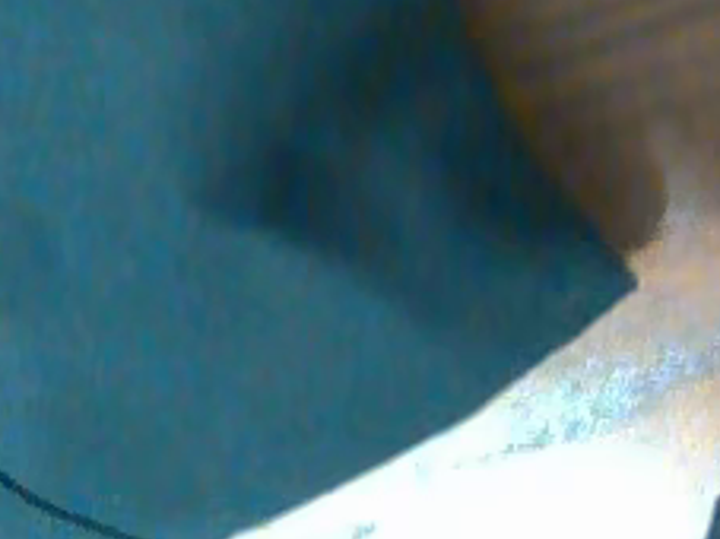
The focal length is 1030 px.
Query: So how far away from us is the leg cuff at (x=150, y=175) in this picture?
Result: Approx. 16.1 centimeters.
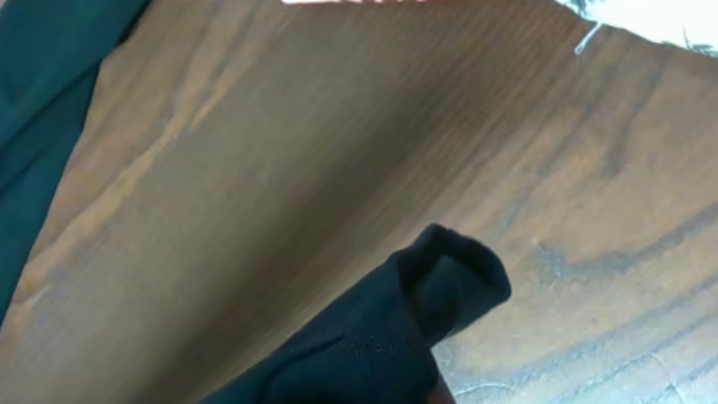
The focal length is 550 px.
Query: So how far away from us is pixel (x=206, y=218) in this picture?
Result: Approx. 32.1 centimeters.
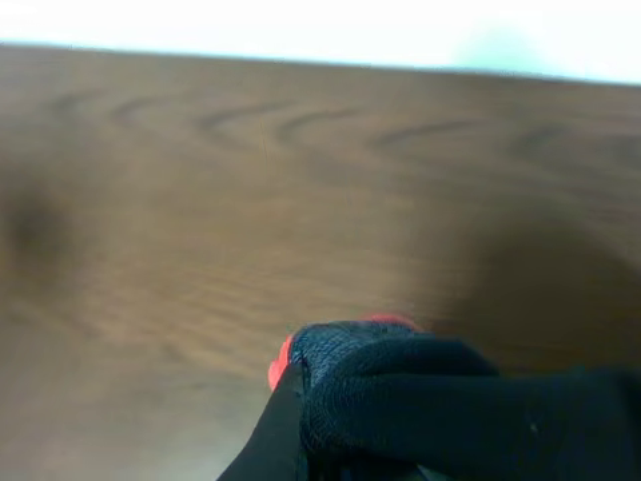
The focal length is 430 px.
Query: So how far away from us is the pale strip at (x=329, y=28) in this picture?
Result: Approx. 44.4 centimeters.
